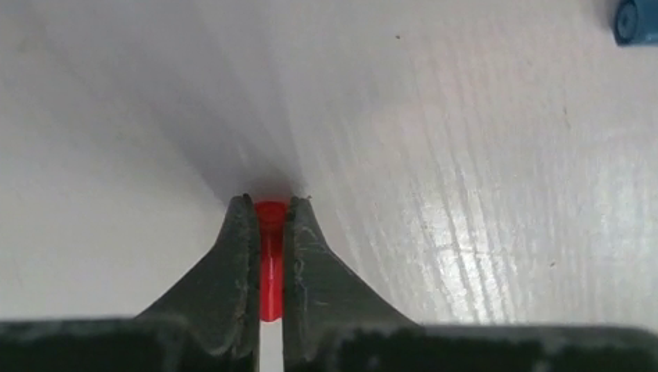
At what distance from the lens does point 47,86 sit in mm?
130

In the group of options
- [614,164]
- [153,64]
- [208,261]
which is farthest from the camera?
[614,164]

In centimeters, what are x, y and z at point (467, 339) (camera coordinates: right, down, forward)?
(0.8, 0.9, 3.5)

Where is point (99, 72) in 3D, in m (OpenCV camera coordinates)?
(-0.052, -0.025, 0.128)

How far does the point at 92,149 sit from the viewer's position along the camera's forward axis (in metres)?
0.141

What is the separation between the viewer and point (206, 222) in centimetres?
15.6

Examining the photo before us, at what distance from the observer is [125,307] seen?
6.94 inches

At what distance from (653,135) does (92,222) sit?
140mm

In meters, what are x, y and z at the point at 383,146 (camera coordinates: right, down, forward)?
(0.013, -0.010, 0.143)

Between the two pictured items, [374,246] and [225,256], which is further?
[374,246]

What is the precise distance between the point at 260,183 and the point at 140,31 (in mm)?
48

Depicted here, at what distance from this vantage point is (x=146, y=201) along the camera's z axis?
151mm

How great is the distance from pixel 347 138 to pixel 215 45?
0.038 meters

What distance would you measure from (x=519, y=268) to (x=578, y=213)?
2.3 cm

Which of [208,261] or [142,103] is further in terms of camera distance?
[142,103]

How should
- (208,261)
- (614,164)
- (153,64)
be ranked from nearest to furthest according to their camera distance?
(208,261) < (153,64) < (614,164)

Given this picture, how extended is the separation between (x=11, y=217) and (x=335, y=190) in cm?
8.7

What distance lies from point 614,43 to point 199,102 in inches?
3.56

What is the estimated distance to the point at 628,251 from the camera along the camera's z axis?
166 mm

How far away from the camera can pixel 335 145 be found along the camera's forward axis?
0.467 ft

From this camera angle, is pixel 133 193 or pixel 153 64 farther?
pixel 133 193

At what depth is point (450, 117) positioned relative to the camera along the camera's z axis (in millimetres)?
138

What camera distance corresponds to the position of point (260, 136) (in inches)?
5.52
